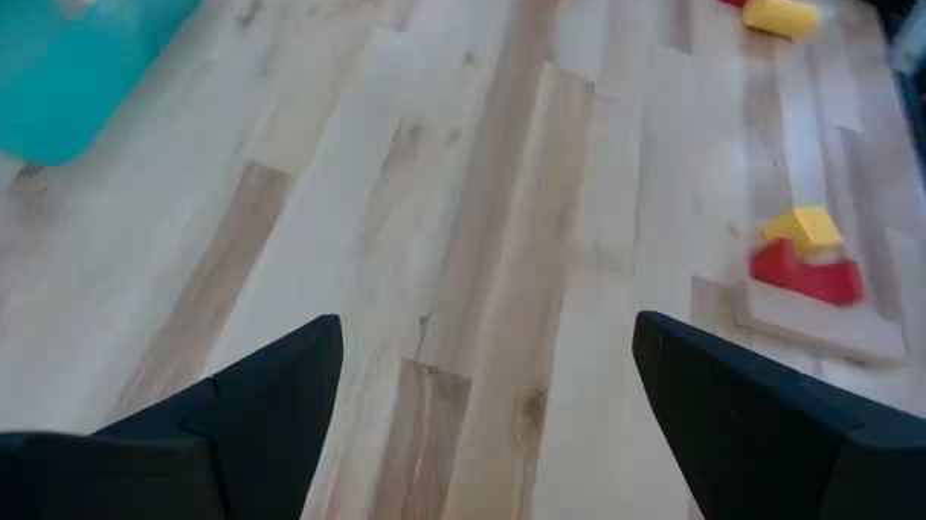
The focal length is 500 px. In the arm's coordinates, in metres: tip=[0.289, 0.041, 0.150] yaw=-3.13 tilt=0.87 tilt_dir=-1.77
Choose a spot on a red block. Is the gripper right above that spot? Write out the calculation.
Red block: pixel (829, 282)
Going straight down, the gripper lands at: (388, 438)
Gap right in the image: about 0.294 m
Gap up in the image: about 0.104 m
Image right, in the arm's axes = (cos(yaw), sin(yaw)) = (cos(-3.13), sin(-3.13)) = (-1.000, -0.012)
Image up, in the arm's axes = (-sin(yaw), cos(yaw)) = (0.012, -1.000)
Move = gap right * image right + gap up * image up = 0.294 * (-1.000, -0.012) + 0.104 * (0.012, -1.000) = (-0.293, -0.108) m
New position = tip + move = (0.289, 0.041) + (-0.293, -0.108) = (-0.004, -0.067) m
Distance to move = sqrt((-0.293)^2 + (-0.108)^2) = 0.312 m
Lined up (within 0.02 m)? 0.312 >= 0.02, so no
